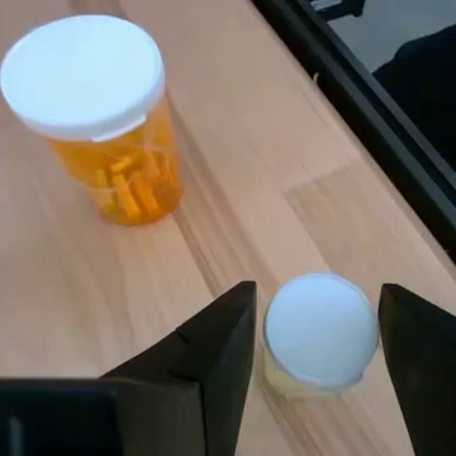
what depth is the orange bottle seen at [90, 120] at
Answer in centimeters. 11.5 cm
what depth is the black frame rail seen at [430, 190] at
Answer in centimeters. 18.5 cm
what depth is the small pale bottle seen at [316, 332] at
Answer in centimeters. 9.4 cm
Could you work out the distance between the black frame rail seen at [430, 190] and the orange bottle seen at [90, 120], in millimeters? 140 mm
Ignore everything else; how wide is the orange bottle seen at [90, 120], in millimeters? 44 mm
